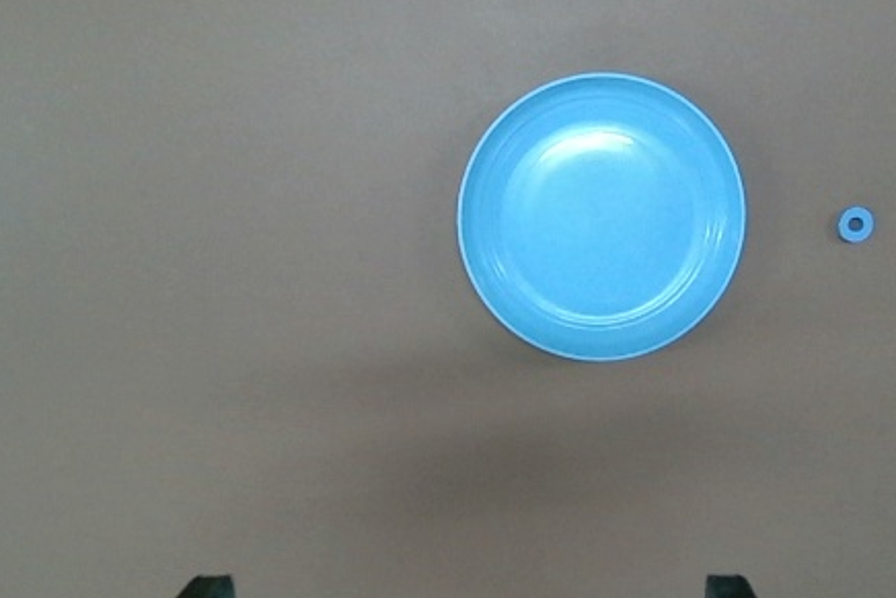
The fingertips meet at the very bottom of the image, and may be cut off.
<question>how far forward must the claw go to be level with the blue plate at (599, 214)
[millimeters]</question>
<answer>roughly 410 mm</answer>
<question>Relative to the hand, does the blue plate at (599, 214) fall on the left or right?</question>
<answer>right</answer>
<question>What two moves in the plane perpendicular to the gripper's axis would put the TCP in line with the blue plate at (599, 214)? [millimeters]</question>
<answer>right: 64 mm, up: 82 mm</answer>
